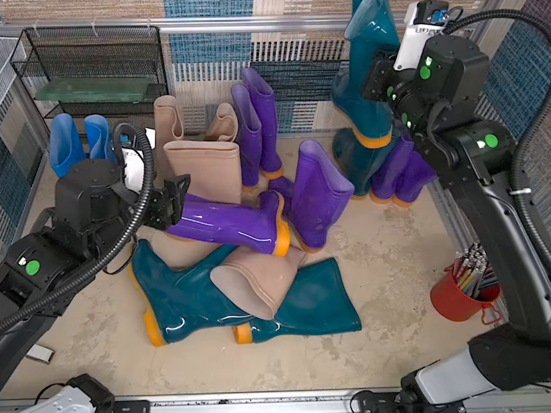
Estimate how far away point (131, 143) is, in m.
0.51
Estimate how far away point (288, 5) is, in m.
0.95
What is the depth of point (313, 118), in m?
1.23
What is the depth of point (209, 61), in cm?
107.4
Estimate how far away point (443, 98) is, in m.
0.46
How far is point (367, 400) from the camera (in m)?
0.76
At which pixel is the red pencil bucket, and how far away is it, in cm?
(445, 292), 91.6 cm
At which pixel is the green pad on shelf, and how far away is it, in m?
(64, 89), 1.000 m
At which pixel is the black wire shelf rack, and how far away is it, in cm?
(117, 74), 109.5 cm
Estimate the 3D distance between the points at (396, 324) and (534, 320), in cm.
48.7
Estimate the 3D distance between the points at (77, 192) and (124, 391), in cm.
56.9
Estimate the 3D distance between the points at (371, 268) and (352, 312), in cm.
14.8
